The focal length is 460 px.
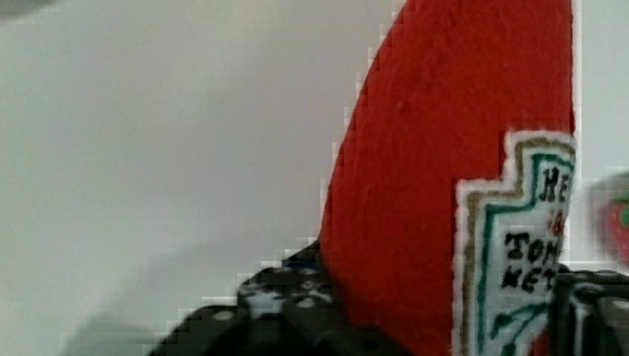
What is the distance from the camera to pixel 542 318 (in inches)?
4.87

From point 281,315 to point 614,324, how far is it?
0.074 m

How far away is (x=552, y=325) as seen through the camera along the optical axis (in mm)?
124

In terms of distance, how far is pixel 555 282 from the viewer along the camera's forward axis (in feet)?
0.406

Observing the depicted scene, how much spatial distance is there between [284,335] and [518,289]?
6.5 centimetres

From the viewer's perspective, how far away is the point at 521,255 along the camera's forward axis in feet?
0.404

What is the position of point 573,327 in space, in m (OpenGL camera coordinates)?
(0.064, -0.039, -0.117)

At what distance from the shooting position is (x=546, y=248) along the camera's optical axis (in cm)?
12.5

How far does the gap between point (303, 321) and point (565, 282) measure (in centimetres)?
7.5

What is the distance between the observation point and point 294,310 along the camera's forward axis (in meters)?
0.105

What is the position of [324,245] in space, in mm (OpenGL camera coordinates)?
(1, -22, -142)

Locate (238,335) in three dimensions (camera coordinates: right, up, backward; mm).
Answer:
(-18, -35, -98)

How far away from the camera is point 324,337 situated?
0.290 feet

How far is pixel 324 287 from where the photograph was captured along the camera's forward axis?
12.0cm

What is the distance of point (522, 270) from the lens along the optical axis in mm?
124
